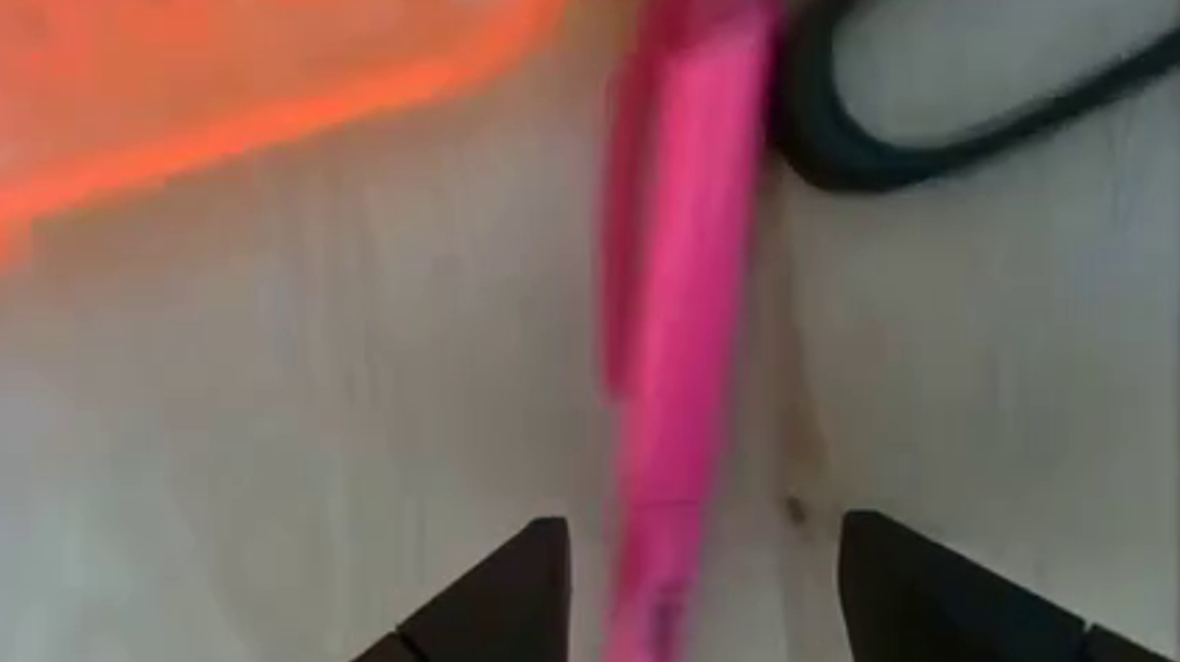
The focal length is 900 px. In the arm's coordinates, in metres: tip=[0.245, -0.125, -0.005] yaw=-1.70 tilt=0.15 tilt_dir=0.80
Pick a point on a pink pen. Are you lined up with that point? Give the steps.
Pink pen: pixel (680, 293)
Where the gripper would land: (700, 535)
Gap right in the picture ≈ -0.003 m
Gap up in the picture ≈ 0.030 m
Picture right, in the arm's axes = (cos(yaw), sin(yaw)) = (cos(-1.70), sin(-1.70)) = (-0.129, -0.992)
Picture up, in the arm's axes = (-sin(yaw), cos(yaw)) = (0.992, -0.129)
Move = gap right × picture right + gap up × picture up = -0.003 × (-0.129, -0.992) + 0.030 × (0.992, -0.129) = (0.030, -0.001) m
Goal = tip + move = (0.245, -0.125) + (0.030, -0.001) = (0.275, -0.126) m
Distance to move = √(0.030² + (-0.001)²) = 0.030 m
Lined up (within 0.02 m)? 0.030 ≥ 0.02, so no
